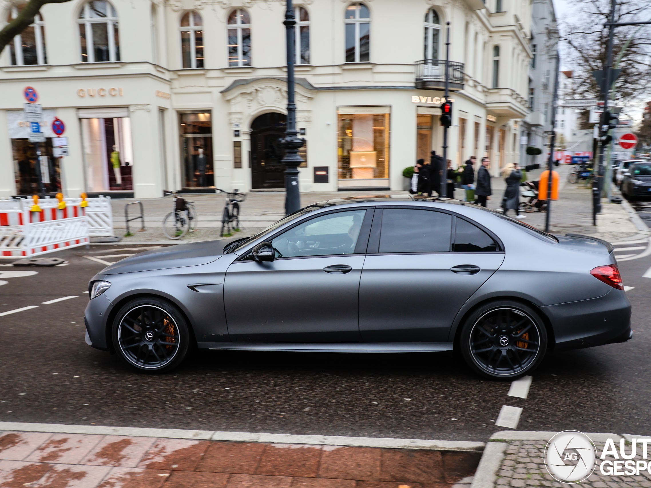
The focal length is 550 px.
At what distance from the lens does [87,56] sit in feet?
76.8

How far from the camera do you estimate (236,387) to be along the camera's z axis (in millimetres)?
4486

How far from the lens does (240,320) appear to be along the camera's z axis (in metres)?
4.58

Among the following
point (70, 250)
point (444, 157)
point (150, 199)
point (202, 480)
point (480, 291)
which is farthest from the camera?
point (150, 199)

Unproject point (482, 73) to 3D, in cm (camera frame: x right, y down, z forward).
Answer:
(938, -1017, 3310)

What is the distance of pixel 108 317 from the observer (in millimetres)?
4675

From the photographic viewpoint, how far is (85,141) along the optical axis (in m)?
24.0

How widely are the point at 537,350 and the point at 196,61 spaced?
24357 millimetres

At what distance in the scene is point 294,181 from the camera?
11939mm

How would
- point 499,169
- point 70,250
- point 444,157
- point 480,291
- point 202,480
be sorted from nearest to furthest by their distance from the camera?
point 202,480 → point 480,291 → point 70,250 → point 444,157 → point 499,169

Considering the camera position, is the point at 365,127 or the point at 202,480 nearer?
the point at 202,480

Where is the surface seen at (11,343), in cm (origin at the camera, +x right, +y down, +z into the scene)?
(-331, 105, 572)

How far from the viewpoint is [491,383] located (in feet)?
15.0

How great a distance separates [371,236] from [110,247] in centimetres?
950

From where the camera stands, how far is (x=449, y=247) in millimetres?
4583

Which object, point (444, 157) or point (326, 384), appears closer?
point (326, 384)

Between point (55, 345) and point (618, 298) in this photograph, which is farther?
point (55, 345)

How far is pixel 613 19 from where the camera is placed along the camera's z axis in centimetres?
1608

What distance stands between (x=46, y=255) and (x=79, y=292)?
4030mm

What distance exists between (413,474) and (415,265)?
179 centimetres

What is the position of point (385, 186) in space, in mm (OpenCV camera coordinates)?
(2738, -2635, 25393)

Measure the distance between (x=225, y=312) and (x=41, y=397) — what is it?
5.20 ft

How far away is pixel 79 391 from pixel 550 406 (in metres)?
3.68
